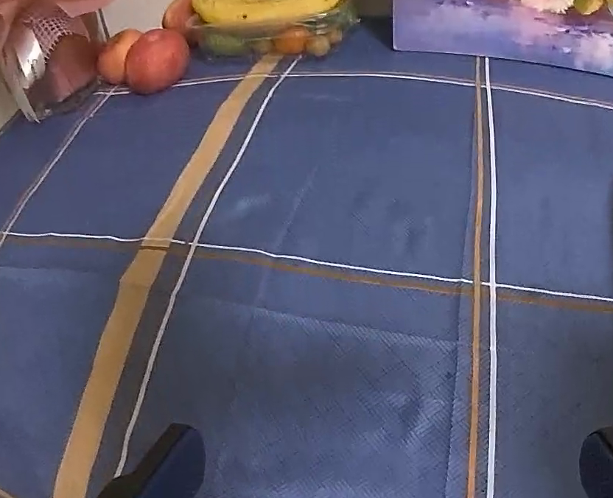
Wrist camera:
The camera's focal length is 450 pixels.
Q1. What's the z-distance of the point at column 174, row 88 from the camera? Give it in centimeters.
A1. 46.9 centimetres.

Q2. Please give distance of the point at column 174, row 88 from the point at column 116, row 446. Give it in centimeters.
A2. 37.7 centimetres.

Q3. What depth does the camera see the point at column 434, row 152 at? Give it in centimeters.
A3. 32.8 centimetres.

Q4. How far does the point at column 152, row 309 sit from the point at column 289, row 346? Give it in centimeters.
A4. 9.8 centimetres.

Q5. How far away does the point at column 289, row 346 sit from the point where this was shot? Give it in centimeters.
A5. 24.8 centimetres.

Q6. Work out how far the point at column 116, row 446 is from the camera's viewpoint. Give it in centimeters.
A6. 22.6 centimetres.

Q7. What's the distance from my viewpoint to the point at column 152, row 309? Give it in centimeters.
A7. 28.1 centimetres.

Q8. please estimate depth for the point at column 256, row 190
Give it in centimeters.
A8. 33.3 centimetres.

